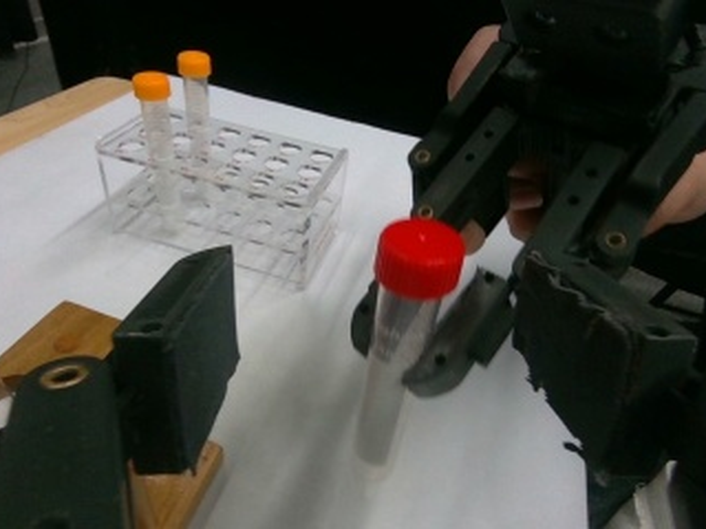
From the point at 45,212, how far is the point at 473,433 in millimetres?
345

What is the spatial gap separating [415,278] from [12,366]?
0.146 meters

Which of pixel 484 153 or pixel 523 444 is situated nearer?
pixel 484 153

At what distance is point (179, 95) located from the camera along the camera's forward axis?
21.80 inches

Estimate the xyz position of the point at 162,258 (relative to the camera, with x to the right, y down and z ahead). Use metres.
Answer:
(-0.137, -0.004, 0.338)

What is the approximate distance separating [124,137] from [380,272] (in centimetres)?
27.7

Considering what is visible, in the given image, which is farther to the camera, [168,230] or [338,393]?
[168,230]

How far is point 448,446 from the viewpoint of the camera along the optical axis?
0.258 meters

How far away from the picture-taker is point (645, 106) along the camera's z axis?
14.3 centimetres

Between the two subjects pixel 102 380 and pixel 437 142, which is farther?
pixel 437 142

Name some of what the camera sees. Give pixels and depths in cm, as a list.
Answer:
- white mat [307, 463]: 23.9 cm

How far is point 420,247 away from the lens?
0.378 feet

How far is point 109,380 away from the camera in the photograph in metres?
0.068

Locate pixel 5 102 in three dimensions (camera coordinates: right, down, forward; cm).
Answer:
(-132.7, -62.0, 176.1)

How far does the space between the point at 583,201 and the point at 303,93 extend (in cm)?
100.2

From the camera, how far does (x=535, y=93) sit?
6.28 inches

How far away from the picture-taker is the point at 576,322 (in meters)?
0.080

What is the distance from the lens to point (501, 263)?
384 mm
